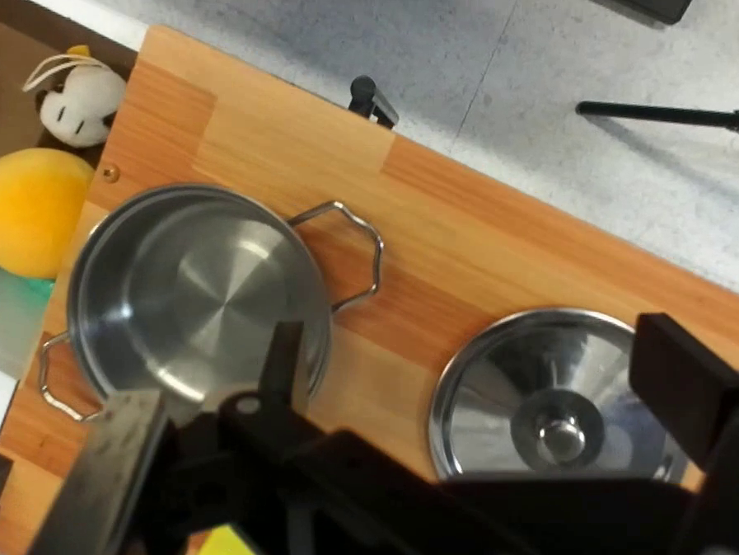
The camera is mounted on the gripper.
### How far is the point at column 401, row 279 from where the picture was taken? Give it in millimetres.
Around 242 millimetres.

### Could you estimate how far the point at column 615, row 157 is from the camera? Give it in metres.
Around 0.783 metres.

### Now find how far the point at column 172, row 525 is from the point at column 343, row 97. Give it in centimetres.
Around 78.0 centimetres.

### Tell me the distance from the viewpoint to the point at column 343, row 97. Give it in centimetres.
Around 82.6 centimetres.

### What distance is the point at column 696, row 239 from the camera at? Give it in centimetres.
Around 78.9 centimetres.

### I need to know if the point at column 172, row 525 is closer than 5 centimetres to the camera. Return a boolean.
False

